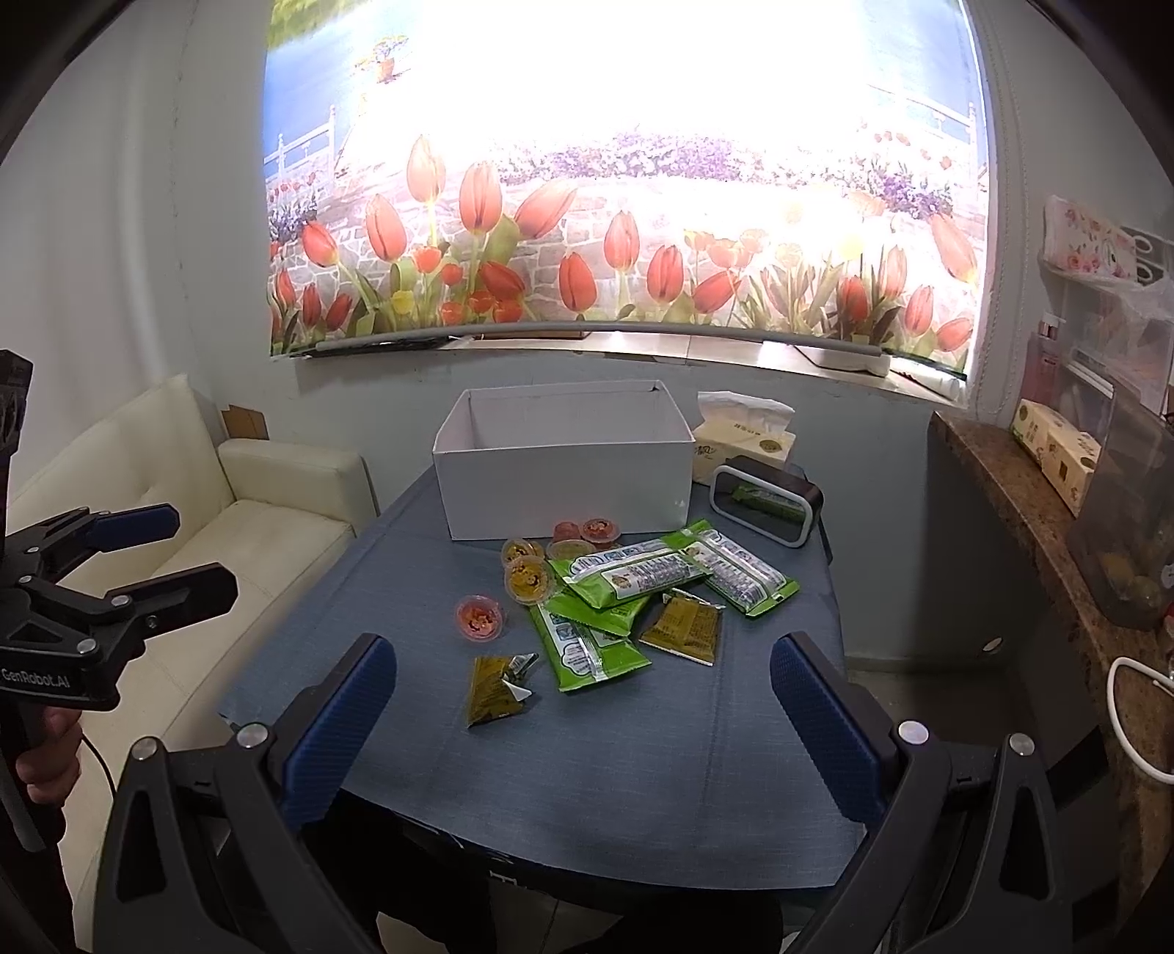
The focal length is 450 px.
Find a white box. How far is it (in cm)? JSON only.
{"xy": [527, 459], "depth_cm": 47.7}
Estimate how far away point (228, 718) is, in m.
0.31
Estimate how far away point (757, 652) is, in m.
0.38
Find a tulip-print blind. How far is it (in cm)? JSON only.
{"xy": [772, 164], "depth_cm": 49.2}
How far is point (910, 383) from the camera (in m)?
0.67
